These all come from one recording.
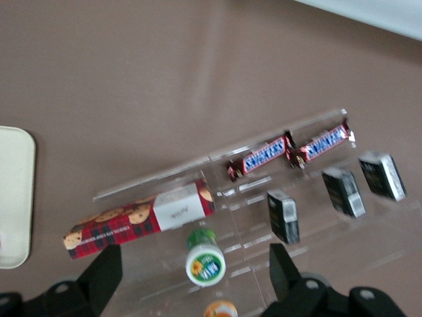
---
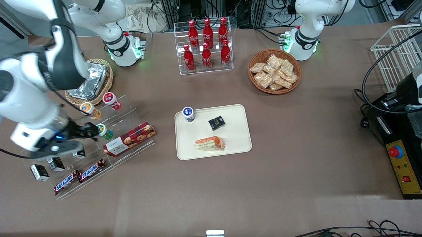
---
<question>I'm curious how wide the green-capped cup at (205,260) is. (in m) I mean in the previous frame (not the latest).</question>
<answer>0.053</answer>
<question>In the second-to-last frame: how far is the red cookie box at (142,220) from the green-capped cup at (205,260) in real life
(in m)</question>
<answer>0.118</answer>
